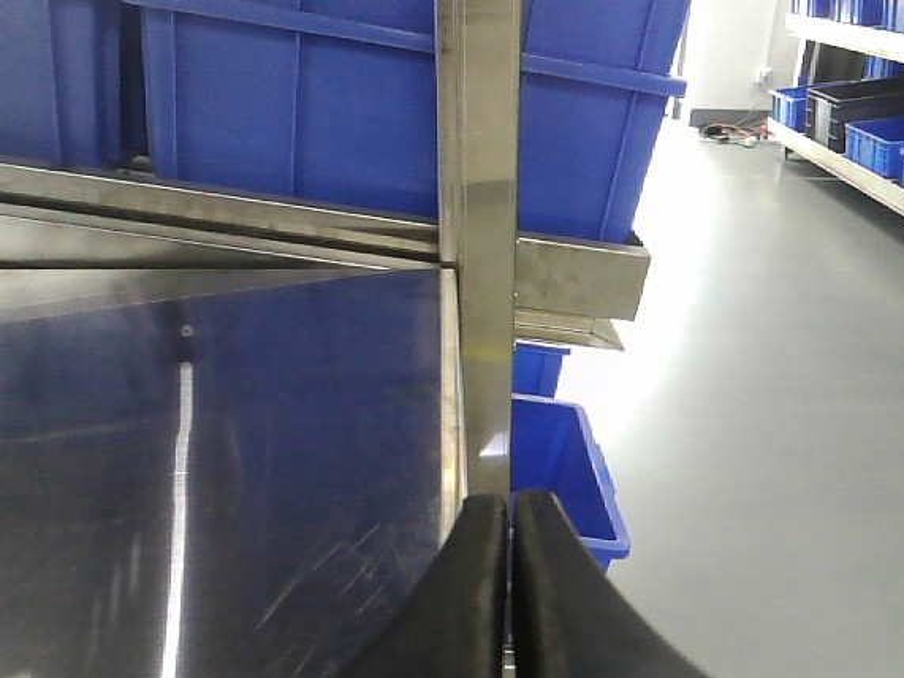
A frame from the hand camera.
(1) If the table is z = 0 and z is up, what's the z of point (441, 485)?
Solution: about 0.0 centimeters
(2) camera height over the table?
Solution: about 23.3 centimeters
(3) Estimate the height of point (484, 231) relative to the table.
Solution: about 3.4 centimeters
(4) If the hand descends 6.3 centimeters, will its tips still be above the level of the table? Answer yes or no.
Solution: yes
